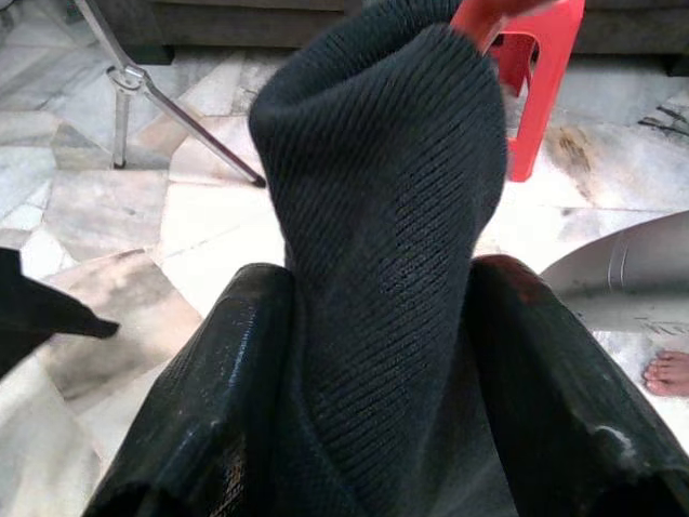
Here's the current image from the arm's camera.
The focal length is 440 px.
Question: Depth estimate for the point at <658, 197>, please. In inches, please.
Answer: 39.3 inches

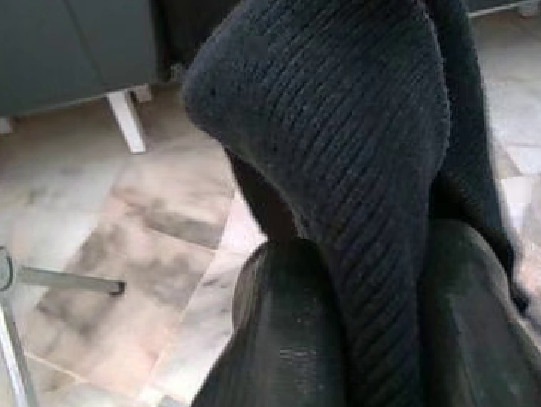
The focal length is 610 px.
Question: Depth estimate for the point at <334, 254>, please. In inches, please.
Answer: 2.6 inches

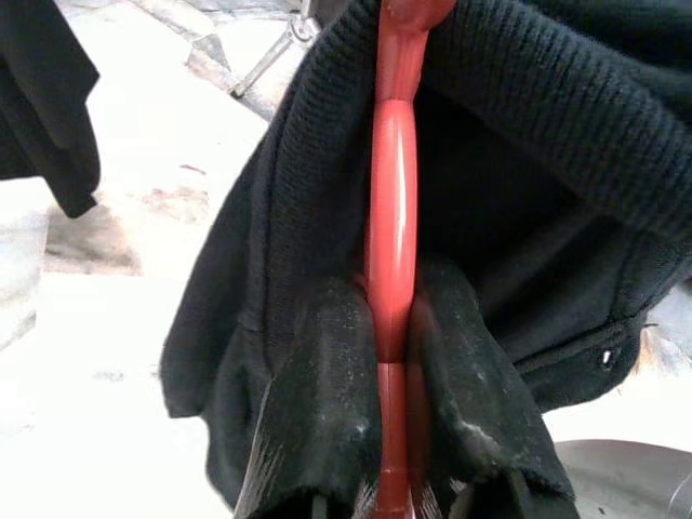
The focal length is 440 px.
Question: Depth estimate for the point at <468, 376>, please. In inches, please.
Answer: 2.3 inches

